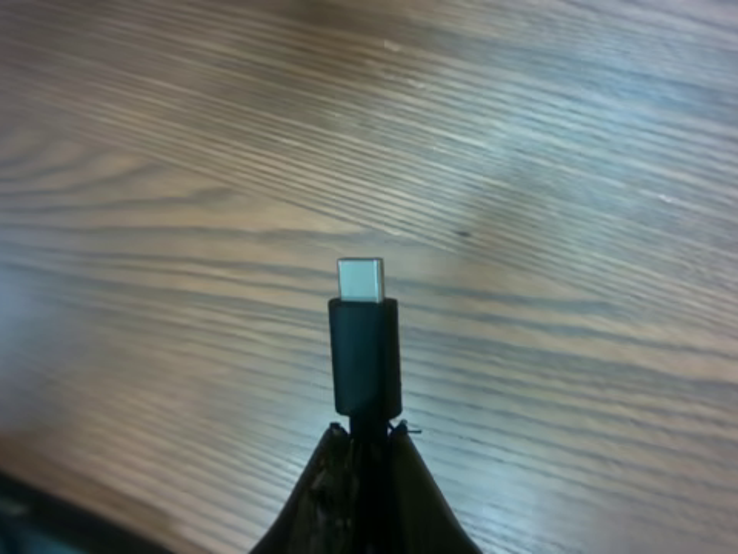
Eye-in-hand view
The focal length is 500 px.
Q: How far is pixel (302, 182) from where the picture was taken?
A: roughly 0.232 meters
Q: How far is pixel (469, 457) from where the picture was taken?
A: roughly 0.228 meters
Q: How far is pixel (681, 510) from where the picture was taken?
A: roughly 0.207 meters
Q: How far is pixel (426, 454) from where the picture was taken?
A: roughly 0.234 meters
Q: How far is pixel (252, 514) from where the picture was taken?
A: roughly 0.264 meters
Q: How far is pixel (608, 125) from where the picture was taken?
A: roughly 0.195 meters
